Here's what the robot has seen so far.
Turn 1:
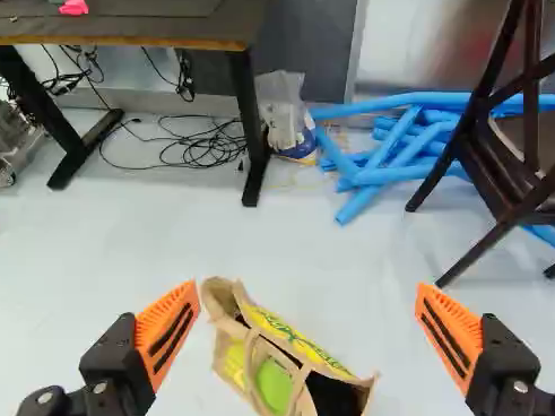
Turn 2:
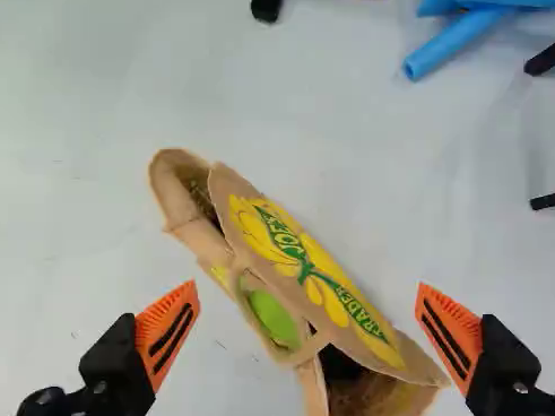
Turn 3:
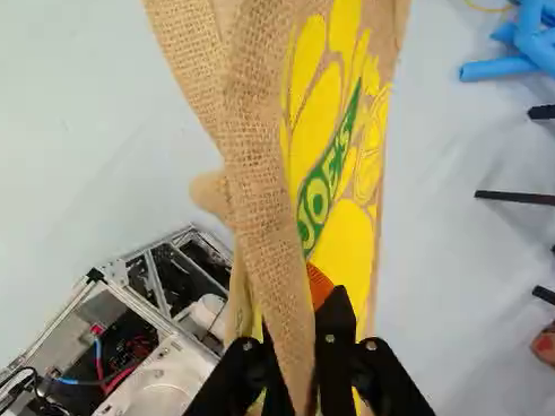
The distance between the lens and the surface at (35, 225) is 111.6 centimetres.
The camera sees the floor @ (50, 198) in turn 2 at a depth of 72.7 centimetres.
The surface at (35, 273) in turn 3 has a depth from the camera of 113.2 centimetres.
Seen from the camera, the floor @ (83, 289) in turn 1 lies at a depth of 101.8 centimetres.
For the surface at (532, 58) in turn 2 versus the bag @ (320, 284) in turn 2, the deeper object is the surface at (532, 58) in turn 2.
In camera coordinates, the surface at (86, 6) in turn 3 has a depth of 102.7 centimetres.
